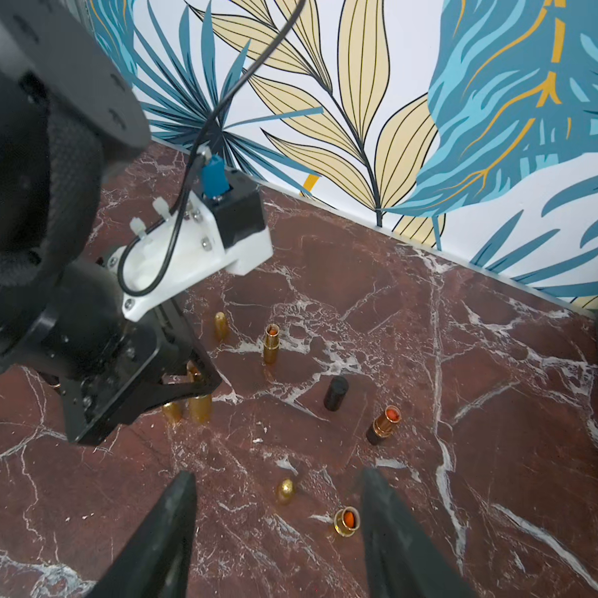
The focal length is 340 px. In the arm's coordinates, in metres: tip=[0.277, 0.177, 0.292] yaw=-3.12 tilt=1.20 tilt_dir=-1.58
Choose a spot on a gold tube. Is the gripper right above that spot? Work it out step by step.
Gold tube: at (272, 337)
Going straight down, the gripper lands at: (253, 576)
Gap right in the picture ~ 0.009 m
Gap up in the picture ~ 0.201 m
Picture right, in the arm's axes = (cos(yaw), sin(yaw)) = (cos(-3.12), sin(-3.12)) = (-1.000, -0.022)
Picture up, in the arm's axes = (-sin(yaw), cos(yaw)) = (0.022, -1.000)
Move = gap right * picture right + gap up * picture up = 0.009 * (-1.000, -0.022) + 0.201 * (0.022, -1.000) = (-0.005, -0.201) m
Goal = tip + move = (0.277, 0.177) + (-0.005, -0.201) = (0.272, -0.024) m
Distance to move = sqrt((-0.005)**2 + (-0.201)**2) = 0.201 m
Lined up (within 0.02 m)? 0.201 >= 0.02, so no
